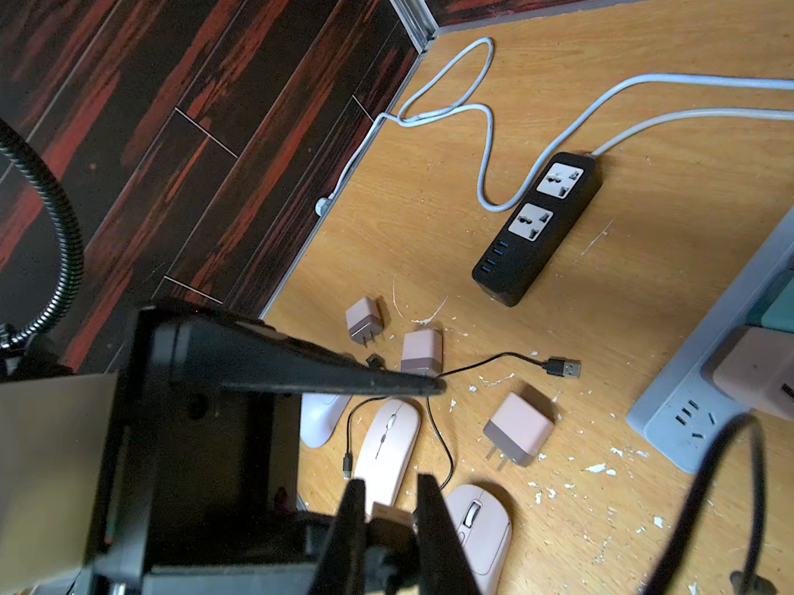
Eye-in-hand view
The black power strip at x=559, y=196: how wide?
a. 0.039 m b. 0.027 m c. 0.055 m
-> c
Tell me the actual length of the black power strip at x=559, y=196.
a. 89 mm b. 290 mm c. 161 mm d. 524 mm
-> c
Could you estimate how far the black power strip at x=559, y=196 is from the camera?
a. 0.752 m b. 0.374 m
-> b
